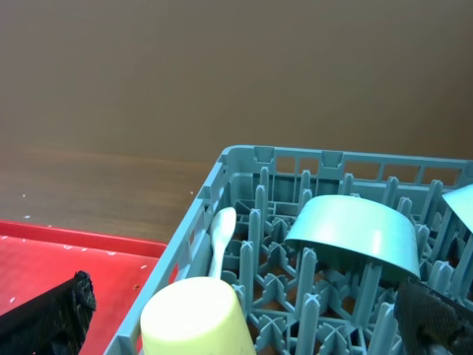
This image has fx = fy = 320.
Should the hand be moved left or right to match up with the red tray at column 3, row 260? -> Left, judging by the image.
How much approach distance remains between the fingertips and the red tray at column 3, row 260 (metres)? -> Something like 0.226 metres.
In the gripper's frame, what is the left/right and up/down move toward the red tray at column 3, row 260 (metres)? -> Shift 0.288 metres left and 0.176 metres down.
